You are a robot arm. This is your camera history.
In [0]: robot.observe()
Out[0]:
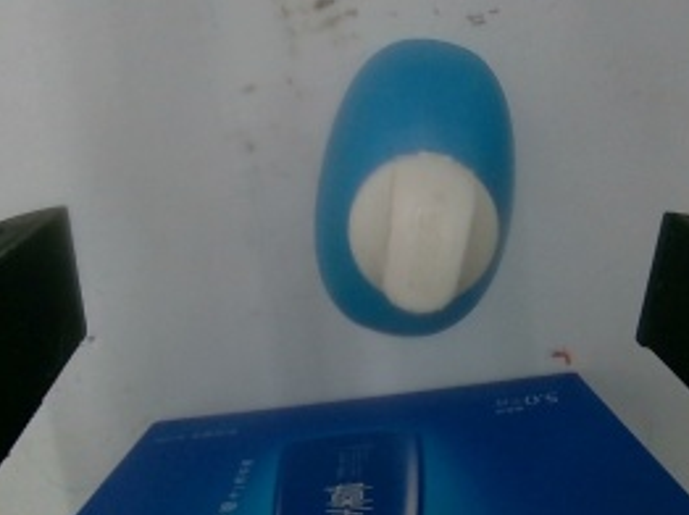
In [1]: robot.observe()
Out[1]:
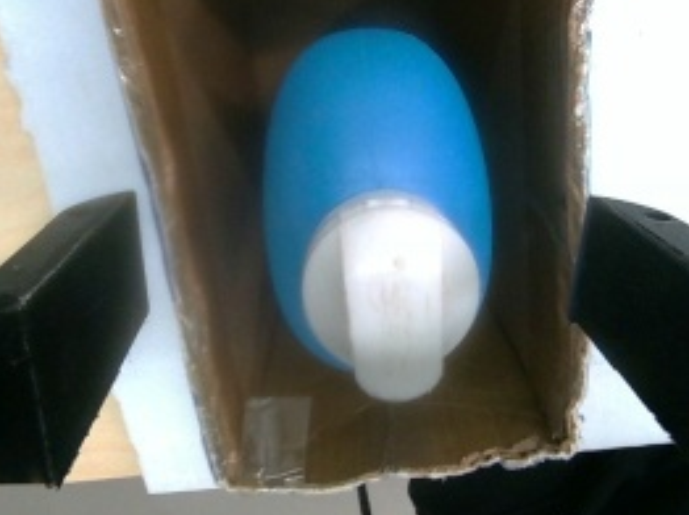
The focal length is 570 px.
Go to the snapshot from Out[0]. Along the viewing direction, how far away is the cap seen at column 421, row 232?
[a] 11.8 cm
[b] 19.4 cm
[a]
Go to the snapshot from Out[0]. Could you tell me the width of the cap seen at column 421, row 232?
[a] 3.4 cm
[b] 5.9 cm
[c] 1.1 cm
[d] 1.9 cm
[a]
